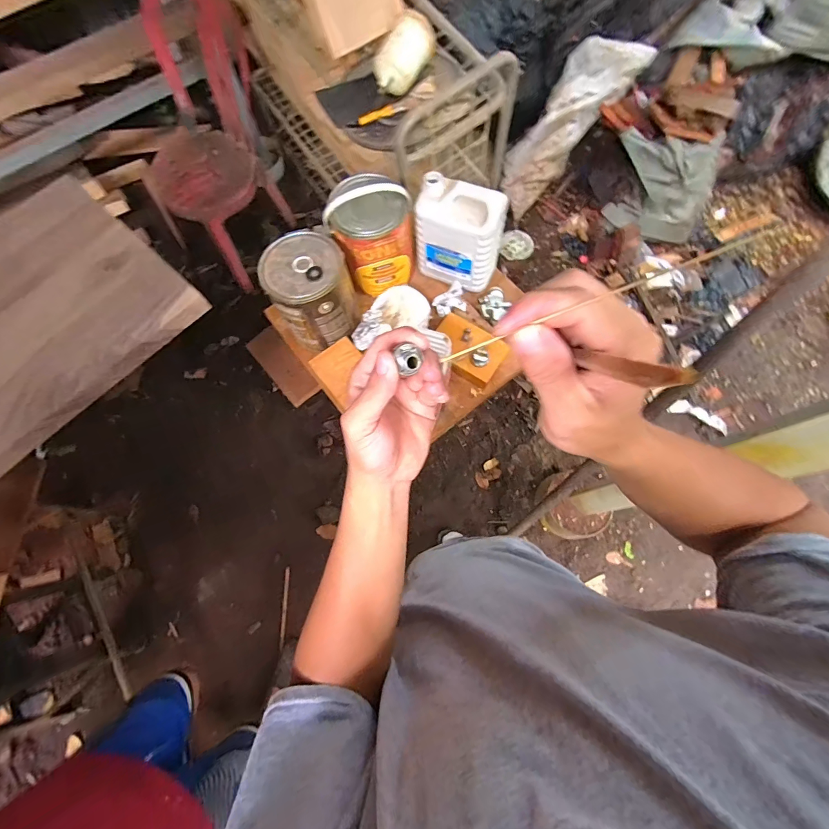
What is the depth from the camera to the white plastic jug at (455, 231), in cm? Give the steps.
Edges: (471, 183), (442, 281)
Actual size parallel to the image plane ≈ 21.8 cm
Size in pixels = √((471 − 442)² + (281 − 183)²) = 102 px
Focal length ≈ 380 px
Depth = focal length × actual size / size in pixels = 380 × 21.8 / 102 = 81.2 cm
